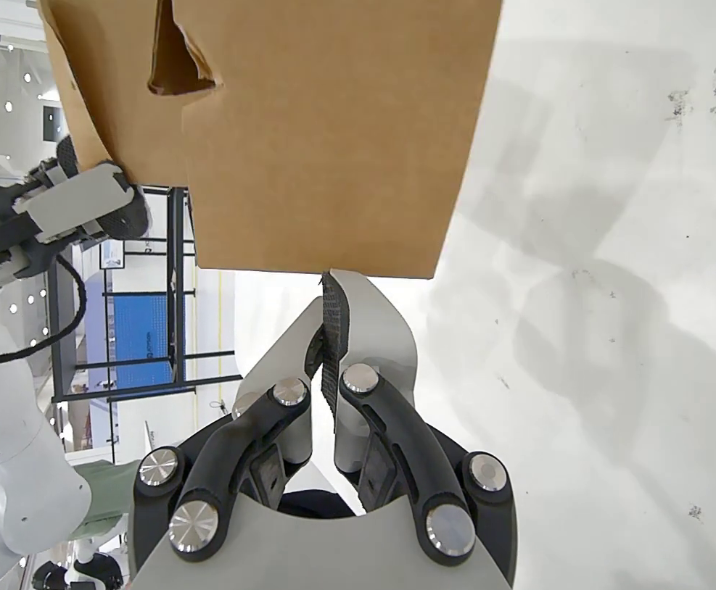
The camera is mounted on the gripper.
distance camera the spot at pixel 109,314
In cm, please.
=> about 353.0 centimetres
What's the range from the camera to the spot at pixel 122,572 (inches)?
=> about 85.7 inches
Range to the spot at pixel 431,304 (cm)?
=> about 22.0 centimetres
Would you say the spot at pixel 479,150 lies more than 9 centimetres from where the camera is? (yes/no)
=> yes
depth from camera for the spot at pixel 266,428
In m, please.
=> about 0.073 metres
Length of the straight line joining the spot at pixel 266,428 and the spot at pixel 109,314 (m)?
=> about 4.352 metres
